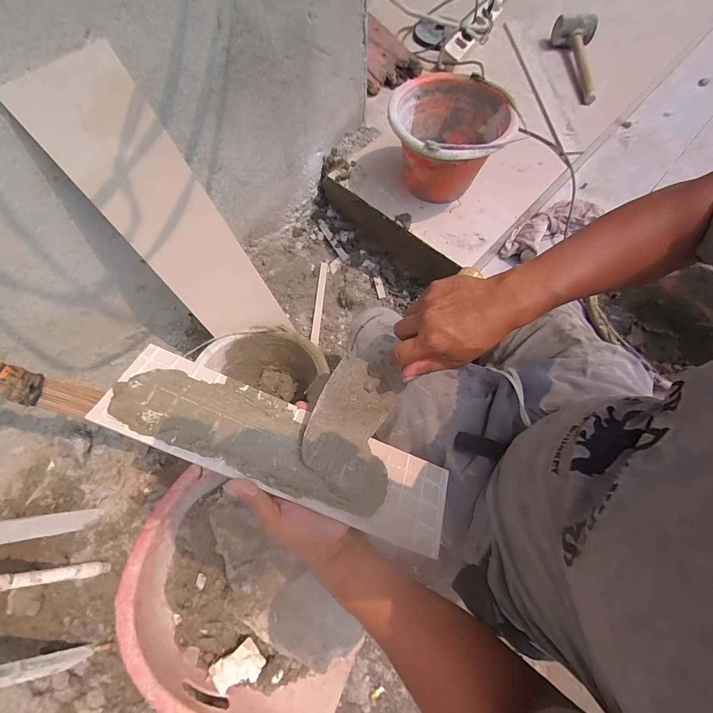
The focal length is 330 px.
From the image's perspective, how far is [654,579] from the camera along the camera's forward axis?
180 mm

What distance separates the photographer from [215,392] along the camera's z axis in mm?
371

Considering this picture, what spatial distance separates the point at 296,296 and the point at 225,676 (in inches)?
29.87

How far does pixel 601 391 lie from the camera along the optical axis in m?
0.470

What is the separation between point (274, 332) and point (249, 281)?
11.1 cm

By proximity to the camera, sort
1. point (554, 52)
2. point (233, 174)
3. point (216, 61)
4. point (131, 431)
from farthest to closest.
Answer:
point (554, 52) > point (233, 174) > point (216, 61) > point (131, 431)

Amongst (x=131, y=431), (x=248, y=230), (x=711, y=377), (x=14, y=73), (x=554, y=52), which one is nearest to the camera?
(x=711, y=377)

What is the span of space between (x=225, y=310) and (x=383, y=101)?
0.714 meters

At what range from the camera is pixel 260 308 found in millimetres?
692

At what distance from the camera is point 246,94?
60.4 centimetres

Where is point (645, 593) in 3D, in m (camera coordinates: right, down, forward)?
(0.157, 0.128, 0.181)

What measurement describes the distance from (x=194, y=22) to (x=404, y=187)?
1.565ft

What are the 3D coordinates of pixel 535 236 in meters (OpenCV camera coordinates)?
(0.415, -0.279, 0.774)

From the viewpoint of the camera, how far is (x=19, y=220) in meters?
0.485

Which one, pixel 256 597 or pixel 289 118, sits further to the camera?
pixel 289 118

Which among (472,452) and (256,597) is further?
(256,597)

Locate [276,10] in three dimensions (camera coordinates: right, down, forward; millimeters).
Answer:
(-131, -565, 545)

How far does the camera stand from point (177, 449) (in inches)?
13.12

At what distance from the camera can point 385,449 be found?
40.3 cm

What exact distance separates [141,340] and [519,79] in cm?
116.8

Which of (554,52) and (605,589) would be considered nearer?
(605,589)

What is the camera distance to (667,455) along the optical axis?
8.76 inches

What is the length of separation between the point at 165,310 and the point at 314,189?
0.488m
